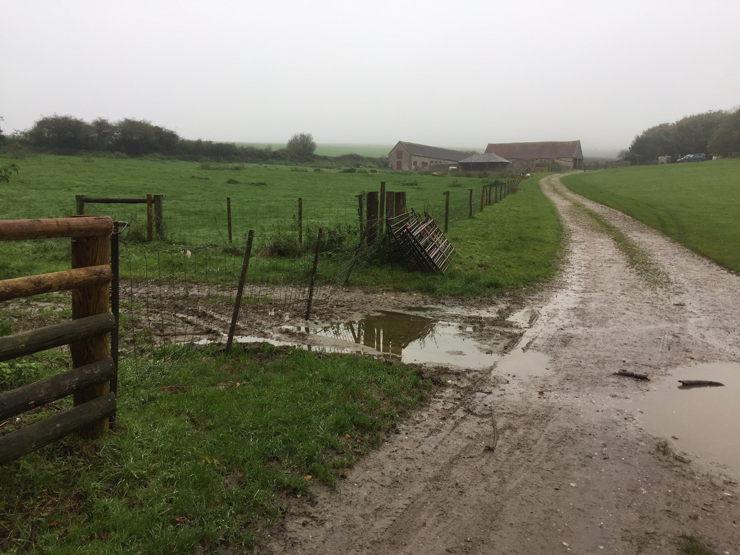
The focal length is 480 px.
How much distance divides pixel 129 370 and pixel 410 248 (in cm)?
804

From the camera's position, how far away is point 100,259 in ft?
14.0

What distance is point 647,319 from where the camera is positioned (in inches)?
367

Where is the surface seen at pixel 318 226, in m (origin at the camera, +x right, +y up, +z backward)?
(-1.89, 1.86, -17.34)

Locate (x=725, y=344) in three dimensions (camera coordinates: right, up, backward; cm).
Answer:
(602, -113, -805)

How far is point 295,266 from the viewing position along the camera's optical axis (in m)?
12.6

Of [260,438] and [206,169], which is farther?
[206,169]

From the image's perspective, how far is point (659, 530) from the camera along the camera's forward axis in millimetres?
3781

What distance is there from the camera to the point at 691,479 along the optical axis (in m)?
4.44

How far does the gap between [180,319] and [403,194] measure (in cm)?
795

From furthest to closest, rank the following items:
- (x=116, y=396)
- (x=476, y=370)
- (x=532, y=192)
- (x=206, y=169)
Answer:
(x=206, y=169) → (x=532, y=192) → (x=476, y=370) → (x=116, y=396)

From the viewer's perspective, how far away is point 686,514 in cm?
397

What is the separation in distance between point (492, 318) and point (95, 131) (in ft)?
257

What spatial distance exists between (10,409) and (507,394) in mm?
5269

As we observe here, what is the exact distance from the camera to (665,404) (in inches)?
234

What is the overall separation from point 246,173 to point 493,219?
127 feet

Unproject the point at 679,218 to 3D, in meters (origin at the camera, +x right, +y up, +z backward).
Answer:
(16.00, 3.04, -24.59)

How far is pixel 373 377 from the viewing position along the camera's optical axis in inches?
251

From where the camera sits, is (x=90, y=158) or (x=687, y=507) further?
(x=90, y=158)

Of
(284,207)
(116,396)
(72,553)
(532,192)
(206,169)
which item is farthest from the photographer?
(206,169)

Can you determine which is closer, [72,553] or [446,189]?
[72,553]

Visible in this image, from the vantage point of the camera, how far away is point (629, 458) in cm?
479

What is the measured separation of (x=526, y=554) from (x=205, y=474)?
2675 millimetres
